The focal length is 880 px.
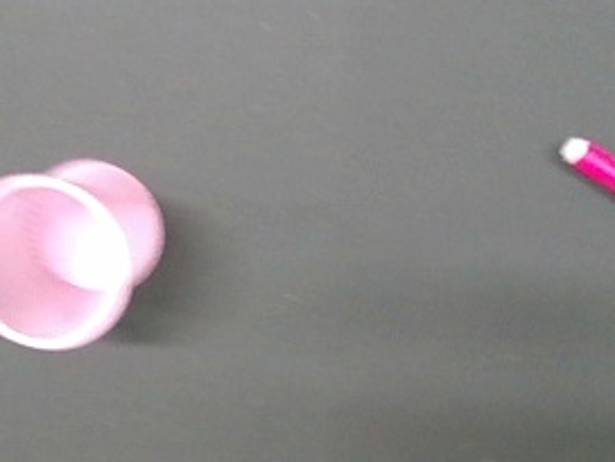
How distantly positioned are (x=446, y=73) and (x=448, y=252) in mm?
101

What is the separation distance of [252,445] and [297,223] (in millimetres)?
145

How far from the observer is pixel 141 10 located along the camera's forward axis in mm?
499

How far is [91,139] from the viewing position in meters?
0.515

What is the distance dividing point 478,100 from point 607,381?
0.182 m

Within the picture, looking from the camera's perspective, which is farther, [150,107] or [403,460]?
[403,460]

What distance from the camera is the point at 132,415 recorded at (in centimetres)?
54.8

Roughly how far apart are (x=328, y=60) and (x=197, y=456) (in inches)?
10.17

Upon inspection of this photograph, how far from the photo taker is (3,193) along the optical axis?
16.96 inches

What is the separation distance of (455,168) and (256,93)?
0.121 metres

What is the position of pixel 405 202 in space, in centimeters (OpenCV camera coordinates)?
(5.6, -1.6, 51.3)

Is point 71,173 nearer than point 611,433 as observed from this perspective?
Yes

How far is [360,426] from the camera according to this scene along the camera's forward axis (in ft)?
1.776

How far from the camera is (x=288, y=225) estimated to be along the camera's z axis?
20.45 inches

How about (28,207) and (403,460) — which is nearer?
(28,207)

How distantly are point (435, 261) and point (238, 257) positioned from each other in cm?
11.6

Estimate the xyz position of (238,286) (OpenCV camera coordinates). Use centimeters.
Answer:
(-4.2, 3.4, 52.8)

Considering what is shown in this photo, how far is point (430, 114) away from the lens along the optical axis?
503mm

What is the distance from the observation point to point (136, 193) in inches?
19.99

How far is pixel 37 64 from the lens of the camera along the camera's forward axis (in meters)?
0.508

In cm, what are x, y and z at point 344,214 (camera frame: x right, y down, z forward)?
(2.1, -0.9, 51.6)
